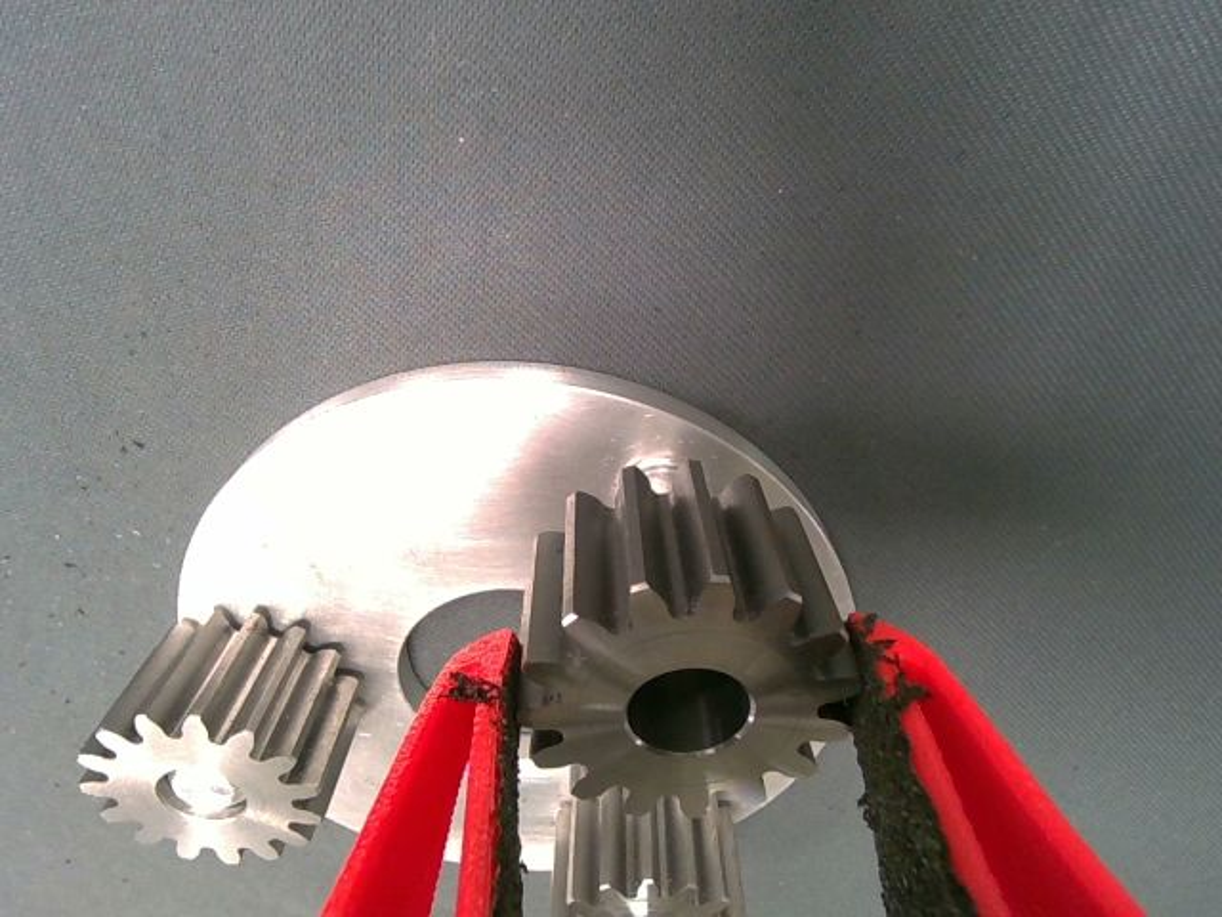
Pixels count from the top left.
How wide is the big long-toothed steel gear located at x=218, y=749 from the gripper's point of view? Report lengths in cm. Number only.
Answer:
4.0
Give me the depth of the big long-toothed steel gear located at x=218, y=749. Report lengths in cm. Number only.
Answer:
12.2
